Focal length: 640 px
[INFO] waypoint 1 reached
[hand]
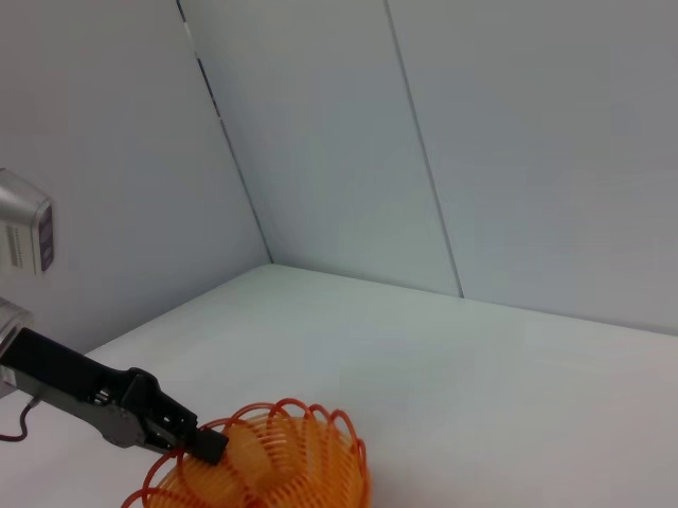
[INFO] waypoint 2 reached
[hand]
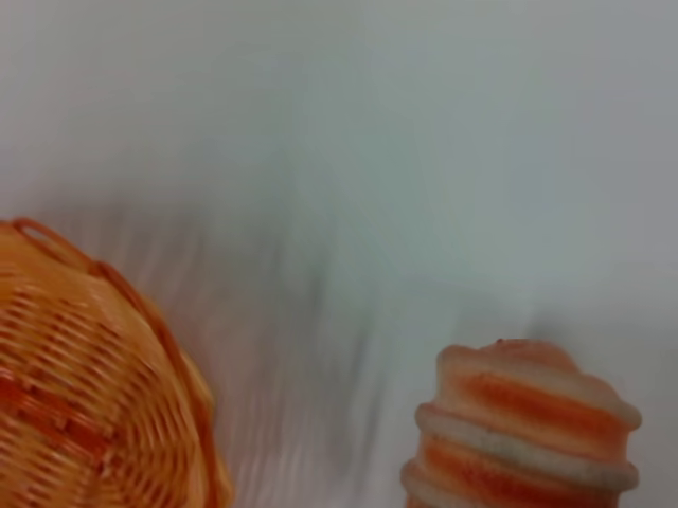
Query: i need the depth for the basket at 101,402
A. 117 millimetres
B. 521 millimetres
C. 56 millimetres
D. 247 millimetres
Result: D
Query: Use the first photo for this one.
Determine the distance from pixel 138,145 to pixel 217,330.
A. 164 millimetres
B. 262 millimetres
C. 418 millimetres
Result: B
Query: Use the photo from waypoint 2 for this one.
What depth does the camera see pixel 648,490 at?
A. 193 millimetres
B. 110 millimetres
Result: A
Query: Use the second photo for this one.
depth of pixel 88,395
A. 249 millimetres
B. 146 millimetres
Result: A
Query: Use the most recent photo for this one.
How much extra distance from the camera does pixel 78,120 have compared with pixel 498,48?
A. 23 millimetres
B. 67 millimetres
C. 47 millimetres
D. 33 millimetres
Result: C
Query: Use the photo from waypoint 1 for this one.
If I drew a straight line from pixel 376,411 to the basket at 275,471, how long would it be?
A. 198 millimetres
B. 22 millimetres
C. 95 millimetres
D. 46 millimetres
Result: C
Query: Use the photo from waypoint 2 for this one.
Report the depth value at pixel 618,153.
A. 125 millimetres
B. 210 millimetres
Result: B
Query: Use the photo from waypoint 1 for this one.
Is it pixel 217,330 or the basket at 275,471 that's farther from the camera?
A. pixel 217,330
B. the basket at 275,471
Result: A
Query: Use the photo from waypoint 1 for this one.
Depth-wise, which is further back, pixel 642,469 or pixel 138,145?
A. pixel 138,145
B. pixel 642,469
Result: A
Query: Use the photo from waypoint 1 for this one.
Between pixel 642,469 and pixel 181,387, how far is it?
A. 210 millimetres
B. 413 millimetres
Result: B
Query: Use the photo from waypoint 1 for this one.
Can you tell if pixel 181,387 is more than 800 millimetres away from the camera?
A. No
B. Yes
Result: A
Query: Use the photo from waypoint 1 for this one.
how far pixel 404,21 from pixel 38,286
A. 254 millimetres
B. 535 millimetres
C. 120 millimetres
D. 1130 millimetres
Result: B
